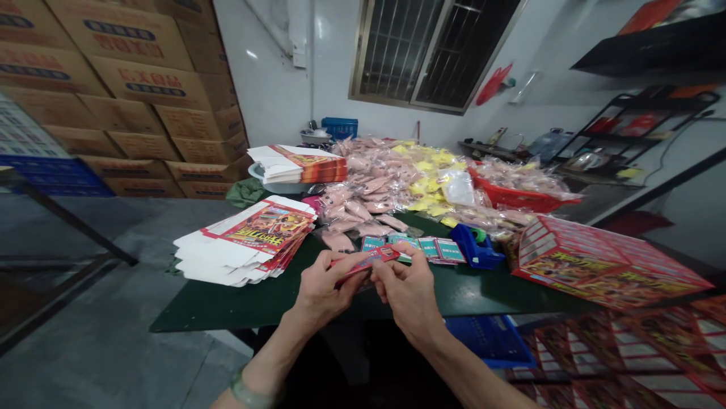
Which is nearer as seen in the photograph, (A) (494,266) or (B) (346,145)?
(A) (494,266)

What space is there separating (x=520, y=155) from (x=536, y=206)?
63.71 inches

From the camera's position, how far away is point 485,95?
190.0cm

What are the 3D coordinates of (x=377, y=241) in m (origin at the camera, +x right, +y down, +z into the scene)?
(0.049, 0.120, 0.446)

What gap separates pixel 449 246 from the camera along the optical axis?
18.80 inches

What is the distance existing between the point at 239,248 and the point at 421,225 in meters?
0.527

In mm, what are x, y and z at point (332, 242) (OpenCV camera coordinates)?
(-59, 115, 425)

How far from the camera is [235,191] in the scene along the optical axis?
4.664ft

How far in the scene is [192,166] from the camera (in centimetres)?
145.5

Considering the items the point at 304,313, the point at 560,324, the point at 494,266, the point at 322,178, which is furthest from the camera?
the point at 560,324

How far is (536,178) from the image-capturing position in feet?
2.324

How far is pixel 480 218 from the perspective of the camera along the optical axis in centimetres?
60.0

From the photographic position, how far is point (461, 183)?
0.678m

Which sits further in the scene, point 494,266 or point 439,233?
point 439,233

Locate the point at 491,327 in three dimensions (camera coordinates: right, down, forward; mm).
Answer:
(621, 753, 836)

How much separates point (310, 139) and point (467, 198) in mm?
1114

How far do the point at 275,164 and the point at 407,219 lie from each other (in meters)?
0.489

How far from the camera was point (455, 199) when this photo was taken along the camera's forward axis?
644 millimetres

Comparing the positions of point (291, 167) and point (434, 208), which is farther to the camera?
point (434, 208)

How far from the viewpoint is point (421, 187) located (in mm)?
686

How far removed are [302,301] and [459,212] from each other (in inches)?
24.37

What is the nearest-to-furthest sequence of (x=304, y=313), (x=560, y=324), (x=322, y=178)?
1. (x=304, y=313)
2. (x=322, y=178)
3. (x=560, y=324)

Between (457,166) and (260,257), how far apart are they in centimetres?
88.4
